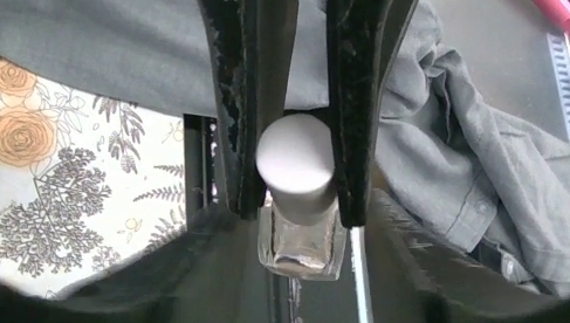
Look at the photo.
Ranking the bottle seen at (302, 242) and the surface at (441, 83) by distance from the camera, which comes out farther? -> the surface at (441, 83)
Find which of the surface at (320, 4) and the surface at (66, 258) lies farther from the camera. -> the surface at (320, 4)
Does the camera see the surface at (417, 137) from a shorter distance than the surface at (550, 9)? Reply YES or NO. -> YES
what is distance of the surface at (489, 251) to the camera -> 0.445 metres
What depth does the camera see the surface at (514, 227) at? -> 0.454 metres
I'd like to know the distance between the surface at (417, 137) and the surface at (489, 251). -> 0.126 metres
